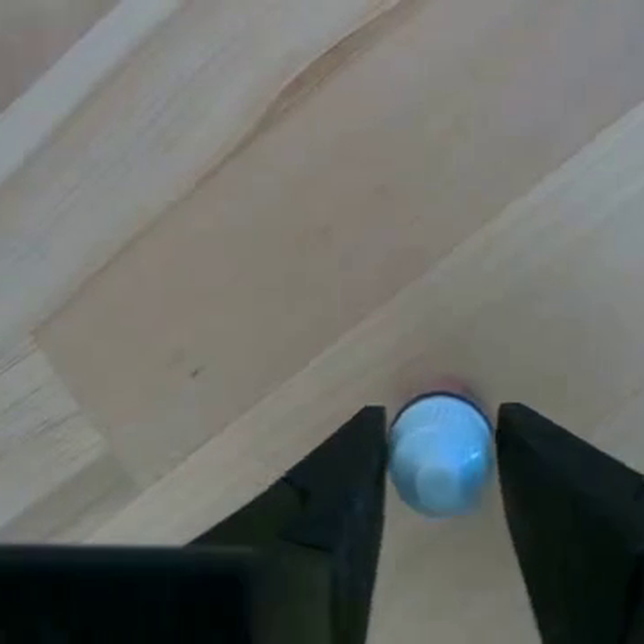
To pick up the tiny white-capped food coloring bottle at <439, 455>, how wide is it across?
Approx. 0.016m.
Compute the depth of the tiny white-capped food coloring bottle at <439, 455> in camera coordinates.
Approx. 0.086m.
